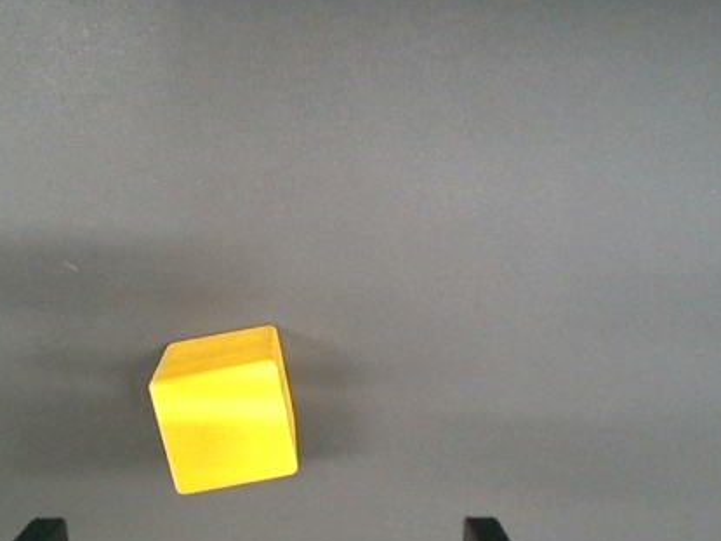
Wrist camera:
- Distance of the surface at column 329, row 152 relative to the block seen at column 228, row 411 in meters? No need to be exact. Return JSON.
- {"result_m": 0.12}
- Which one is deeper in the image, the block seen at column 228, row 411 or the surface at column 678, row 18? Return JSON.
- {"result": "surface at column 678, row 18"}
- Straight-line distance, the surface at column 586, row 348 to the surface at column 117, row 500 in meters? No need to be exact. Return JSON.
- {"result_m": 0.23}
